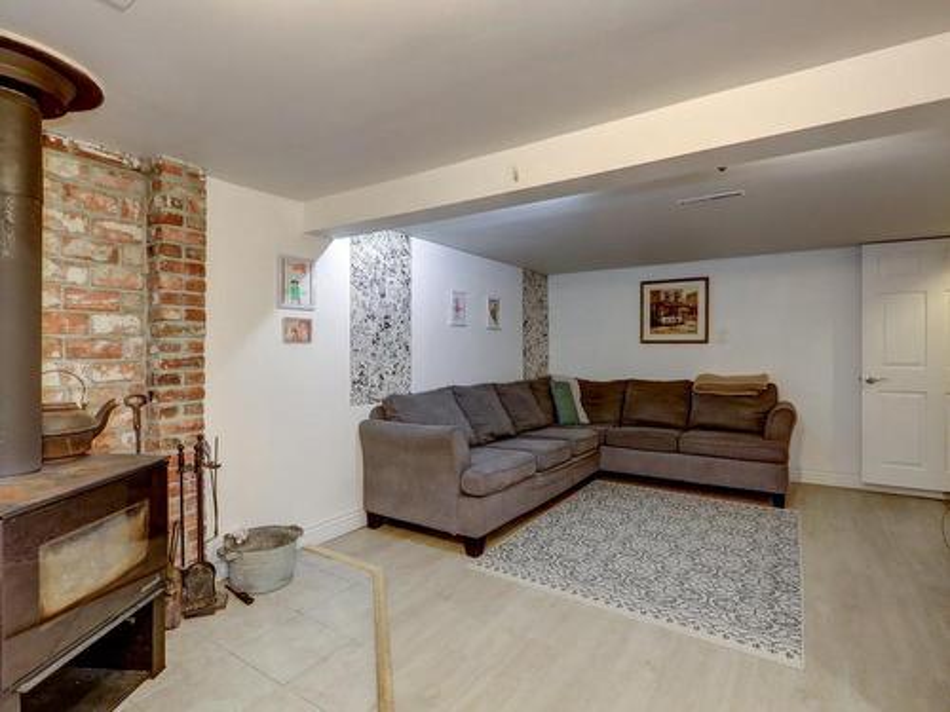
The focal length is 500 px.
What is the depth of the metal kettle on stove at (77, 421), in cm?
171.6
